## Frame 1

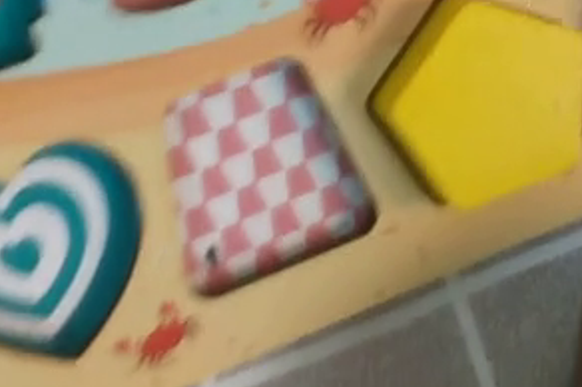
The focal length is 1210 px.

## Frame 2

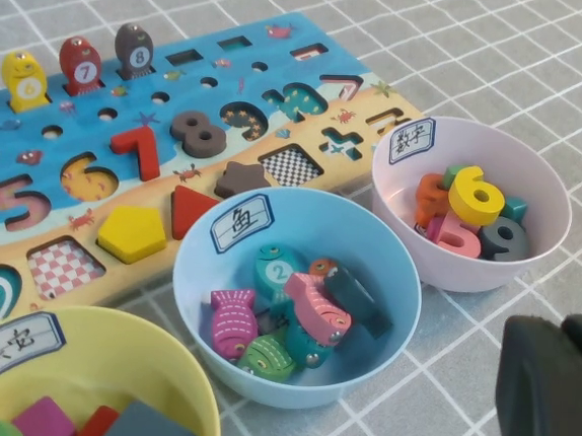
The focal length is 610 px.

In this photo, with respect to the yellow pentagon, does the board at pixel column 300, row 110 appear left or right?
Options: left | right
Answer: right
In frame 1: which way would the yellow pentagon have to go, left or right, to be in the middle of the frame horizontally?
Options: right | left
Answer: left
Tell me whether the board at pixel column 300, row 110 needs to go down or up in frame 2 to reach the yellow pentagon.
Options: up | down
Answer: down
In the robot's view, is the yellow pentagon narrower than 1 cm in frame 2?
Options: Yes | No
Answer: No
